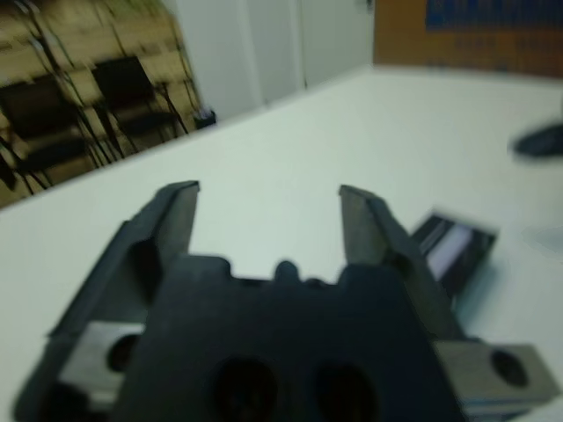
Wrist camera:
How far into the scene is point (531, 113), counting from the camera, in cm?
approximately 44.4 cm
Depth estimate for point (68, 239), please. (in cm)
approximately 35.8 cm
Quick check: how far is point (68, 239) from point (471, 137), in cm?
approximately 61.8 cm
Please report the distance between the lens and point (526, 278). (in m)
approximately 0.202 m
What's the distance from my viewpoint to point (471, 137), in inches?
approximately 15.9 in
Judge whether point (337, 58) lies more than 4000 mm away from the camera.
no
